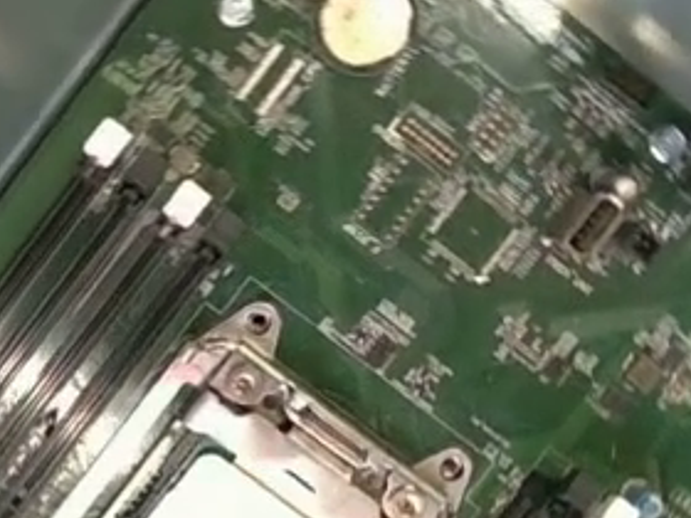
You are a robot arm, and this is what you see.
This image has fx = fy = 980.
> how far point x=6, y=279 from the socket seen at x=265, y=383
roughly 6.2 cm
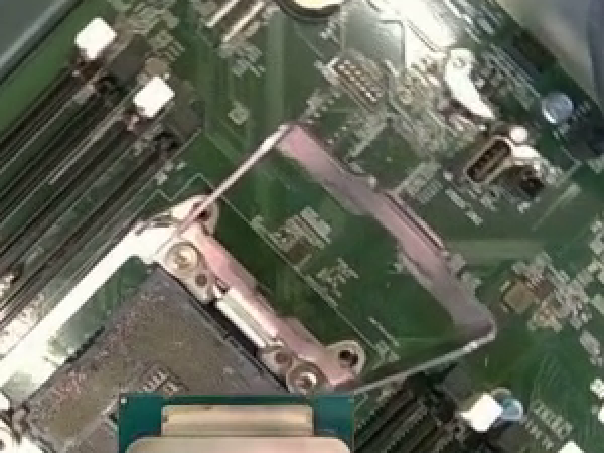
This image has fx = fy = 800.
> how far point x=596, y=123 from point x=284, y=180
roughly 8.6 cm
